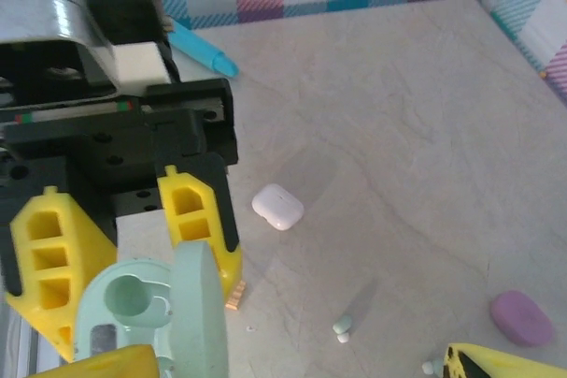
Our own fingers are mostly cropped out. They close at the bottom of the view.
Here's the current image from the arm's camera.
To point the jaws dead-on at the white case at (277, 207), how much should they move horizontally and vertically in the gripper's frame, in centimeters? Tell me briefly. You'd move 2.3 centimetres left and 9.9 centimetres down.
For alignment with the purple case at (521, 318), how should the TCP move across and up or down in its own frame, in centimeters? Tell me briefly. Shift 23.1 centimetres right and 17.8 centimetres down.
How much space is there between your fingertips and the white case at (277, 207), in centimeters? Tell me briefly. Approximately 34.4 centimetres.
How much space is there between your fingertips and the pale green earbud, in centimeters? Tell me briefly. Approximately 29.7 centimetres.
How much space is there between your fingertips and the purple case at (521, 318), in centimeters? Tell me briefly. Approximately 36.9 centimetres.
